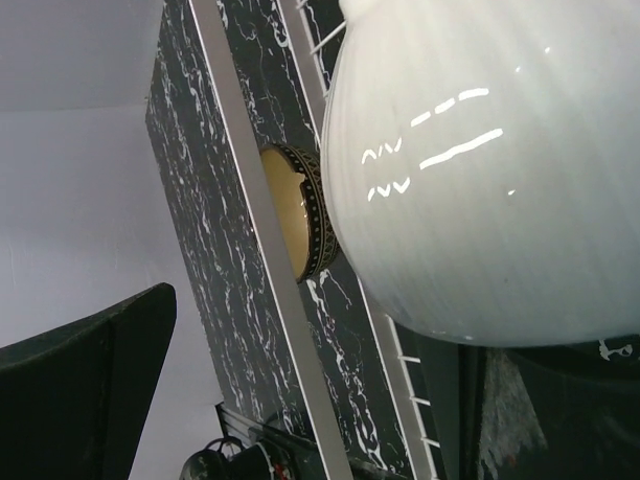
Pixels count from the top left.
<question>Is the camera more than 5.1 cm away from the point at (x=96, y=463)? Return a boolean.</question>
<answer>True</answer>
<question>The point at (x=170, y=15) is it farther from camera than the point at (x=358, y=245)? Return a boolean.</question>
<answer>True</answer>
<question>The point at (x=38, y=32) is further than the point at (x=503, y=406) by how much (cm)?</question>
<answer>59.4 cm.</answer>
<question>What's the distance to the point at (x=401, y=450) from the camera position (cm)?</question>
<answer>34.9 cm.</answer>
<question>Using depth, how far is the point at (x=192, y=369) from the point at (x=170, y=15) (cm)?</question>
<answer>71.6 cm.</answer>
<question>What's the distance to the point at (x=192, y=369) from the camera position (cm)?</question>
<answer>93.5 cm.</answer>
